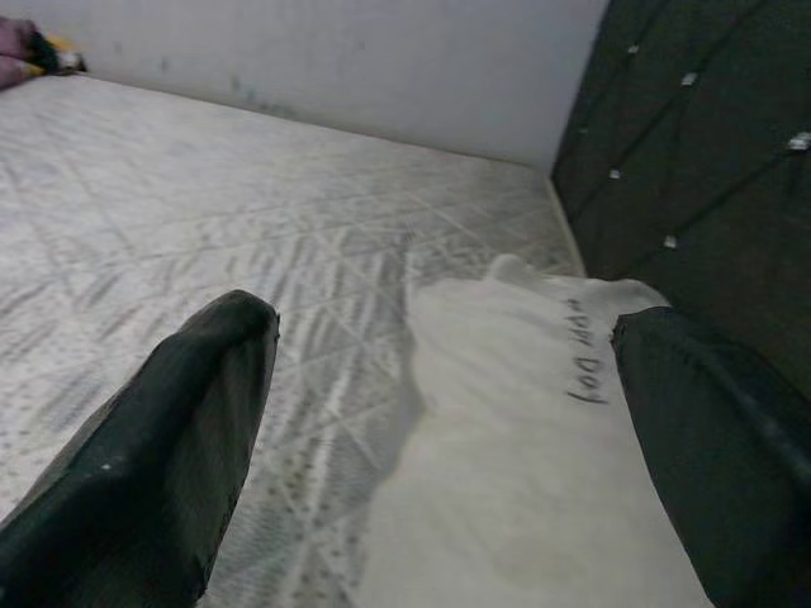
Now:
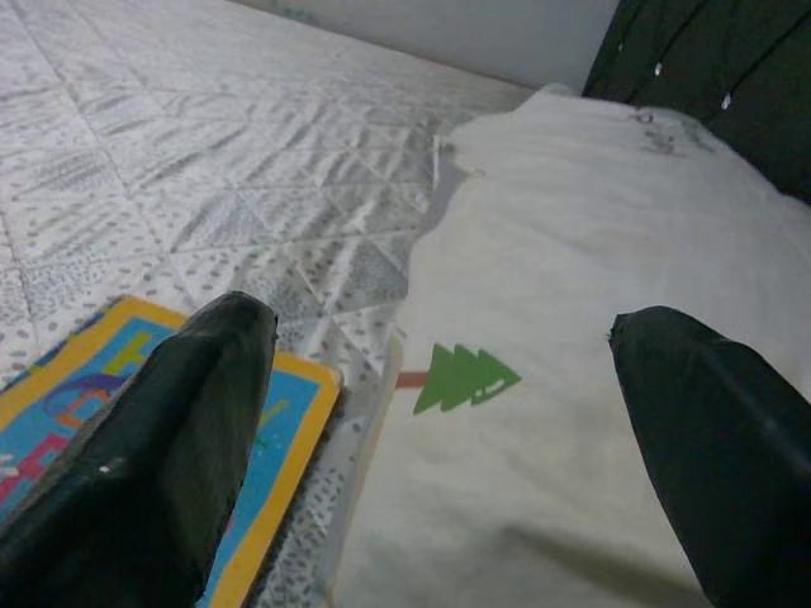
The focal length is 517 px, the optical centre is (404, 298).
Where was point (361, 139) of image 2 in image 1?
[337, 284]
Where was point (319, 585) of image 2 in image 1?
out of view
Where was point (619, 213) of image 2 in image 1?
[537, 509]
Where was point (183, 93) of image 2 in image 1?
[168, 257]
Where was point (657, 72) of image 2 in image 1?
[615, 177]
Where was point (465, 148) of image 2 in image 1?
[422, 351]
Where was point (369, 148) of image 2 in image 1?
[344, 296]
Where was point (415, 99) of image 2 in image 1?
[389, 207]
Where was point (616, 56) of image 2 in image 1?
[580, 140]
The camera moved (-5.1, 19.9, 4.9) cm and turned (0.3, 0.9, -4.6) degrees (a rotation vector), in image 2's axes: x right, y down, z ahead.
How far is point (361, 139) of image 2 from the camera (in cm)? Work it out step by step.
In image 1: (337, 284)
Lens distortion: small
Without the rotation = (337, 284) rotated by (-0.3, -0.9, 4.6) degrees = (330, 281)
Disparity in y = 281 - 139 = 142 px
Pixels from centre = 281 - 298 = -17 px
Depth = (focal length * move down - pixels from centre * move ahead) / disparity = (517 * 19.9 - (-17) * 4.9) / 142 = (10288.3 - (-83.3)) / 142 = 10371.6 / 142 = 73.0 cm
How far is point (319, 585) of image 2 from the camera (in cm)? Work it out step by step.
In image 1: out of view, so can't triangulate
Depth ~ 24.0 cm
